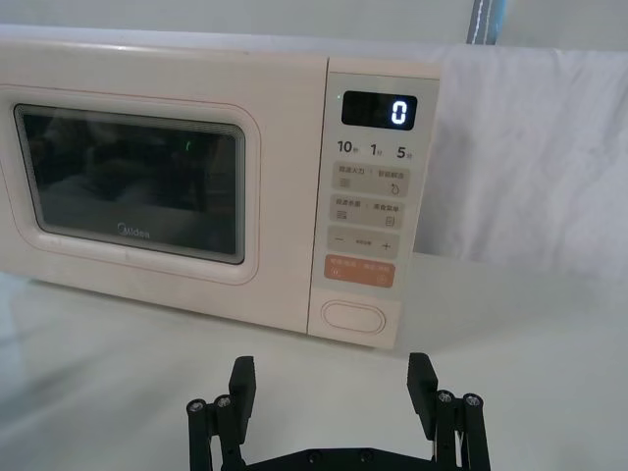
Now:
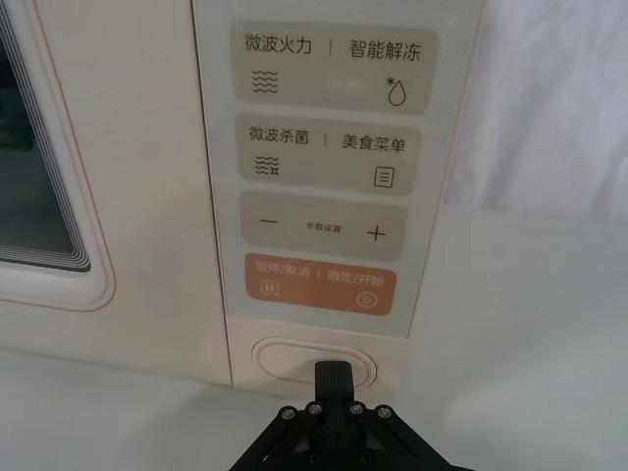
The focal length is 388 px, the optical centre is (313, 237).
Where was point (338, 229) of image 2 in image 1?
[369, 243]
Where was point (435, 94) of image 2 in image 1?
[409, 190]
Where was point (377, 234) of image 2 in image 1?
[386, 246]
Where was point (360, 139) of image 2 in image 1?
[380, 206]
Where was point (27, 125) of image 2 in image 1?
[237, 193]
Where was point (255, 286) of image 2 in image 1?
[328, 271]
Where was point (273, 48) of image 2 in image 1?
[349, 171]
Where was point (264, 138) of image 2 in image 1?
[341, 203]
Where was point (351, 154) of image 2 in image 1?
[377, 211]
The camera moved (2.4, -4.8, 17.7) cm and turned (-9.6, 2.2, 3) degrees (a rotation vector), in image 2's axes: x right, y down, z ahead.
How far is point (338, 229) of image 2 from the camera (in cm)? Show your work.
In image 1: (369, 243)
Lens distortion: small
With the camera's turn undone = (369, 243) rotated by (9.6, -2.2, -3) degrees = (353, 175)
Shift in y = 175 - 229 = -54 px
Pixels from centre = 175 - 237 = -62 px
Depth = (focal length · move down - pixels from centre · move ahead) / shift = (388 · (-4.8) - (-62) · 17.7) / (-54) = (-1862.4 - (-1097.4)) / (-54) = -765 / (-54) = 14.2 cm
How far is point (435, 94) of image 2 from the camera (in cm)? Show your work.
In image 1: (409, 190)
Lens distortion: small
With the camera's turn undone = (409, 190) rotated by (9.6, -2.2, -3) degrees = (392, 118)
Shift in x = 392 - 435 = -43 px
Pixels from centre = 392 - 313 = 79 px
Depth = (focal length · move right - pixels from centre · move ahead) / shift = (388 · 2.4 - 79 · 17.7) / (-43) = (931.2 - 1398.3) / (-43) = -467.1 / (-43) = 10.9 cm
